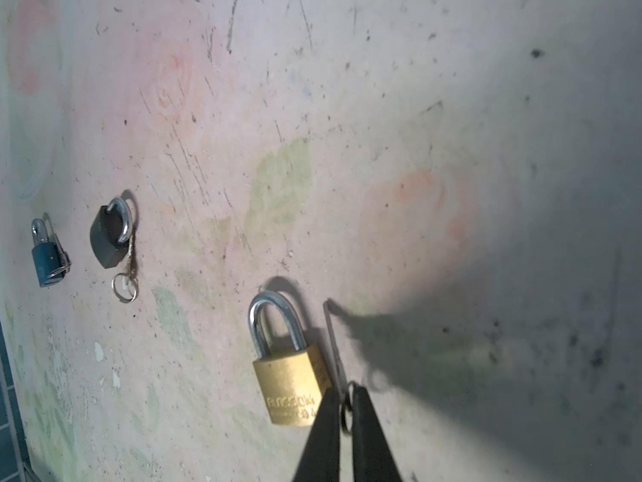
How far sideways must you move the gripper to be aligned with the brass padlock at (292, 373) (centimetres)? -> 1.8 cm left.
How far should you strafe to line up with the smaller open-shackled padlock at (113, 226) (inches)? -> 5.9 in left.
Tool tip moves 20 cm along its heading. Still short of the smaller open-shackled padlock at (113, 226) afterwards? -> No.
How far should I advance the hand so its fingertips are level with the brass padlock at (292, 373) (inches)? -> 0.7 in.
